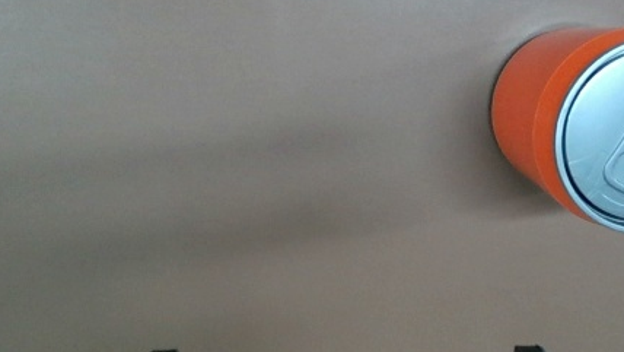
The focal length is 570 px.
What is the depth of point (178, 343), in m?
0.708
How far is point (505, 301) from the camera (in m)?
0.707
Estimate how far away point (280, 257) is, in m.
0.688
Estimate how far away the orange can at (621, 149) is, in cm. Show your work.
True size ≈ 17.1 cm
Opposite edges: (621, 28), (621, 230)
Size in pixels = 230 - 28 = 202 px
Depth = focal length * true size / size in pixels = 570 * 17.1 / 202 = 48.3 cm
